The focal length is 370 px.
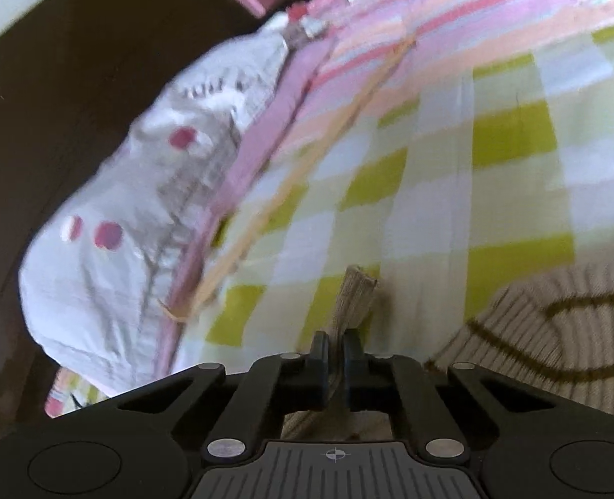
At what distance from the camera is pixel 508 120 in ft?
0.682

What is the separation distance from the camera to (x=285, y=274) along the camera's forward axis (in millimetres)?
286

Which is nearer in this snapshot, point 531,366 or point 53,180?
point 531,366

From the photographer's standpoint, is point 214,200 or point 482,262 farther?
point 214,200

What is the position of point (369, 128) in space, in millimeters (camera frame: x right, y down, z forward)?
(59, -117, 344)

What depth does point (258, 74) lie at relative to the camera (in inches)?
20.23

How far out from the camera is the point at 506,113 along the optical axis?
0.213 m

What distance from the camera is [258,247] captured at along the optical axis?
1.113 feet

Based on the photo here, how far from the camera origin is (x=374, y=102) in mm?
377

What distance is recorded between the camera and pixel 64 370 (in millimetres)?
560

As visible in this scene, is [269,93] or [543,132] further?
[269,93]

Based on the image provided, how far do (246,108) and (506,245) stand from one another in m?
0.433

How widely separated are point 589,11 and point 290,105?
1.331ft

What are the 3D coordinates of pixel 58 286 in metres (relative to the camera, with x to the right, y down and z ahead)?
(-0.286, 0.042, 0.358)

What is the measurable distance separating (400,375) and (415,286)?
0.113m

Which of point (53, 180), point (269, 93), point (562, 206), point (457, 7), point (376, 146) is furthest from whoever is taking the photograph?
point (53, 180)

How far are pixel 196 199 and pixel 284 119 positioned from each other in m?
0.173

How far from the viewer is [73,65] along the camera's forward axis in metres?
0.688

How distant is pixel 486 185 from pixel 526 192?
0.027m

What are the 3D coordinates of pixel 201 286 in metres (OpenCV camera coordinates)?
(-0.106, 0.037, 0.363)

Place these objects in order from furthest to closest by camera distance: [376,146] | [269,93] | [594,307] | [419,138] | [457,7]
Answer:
[269,93] → [457,7] → [376,146] → [419,138] → [594,307]

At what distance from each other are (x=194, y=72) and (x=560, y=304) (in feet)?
2.094

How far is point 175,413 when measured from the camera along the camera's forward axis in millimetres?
66
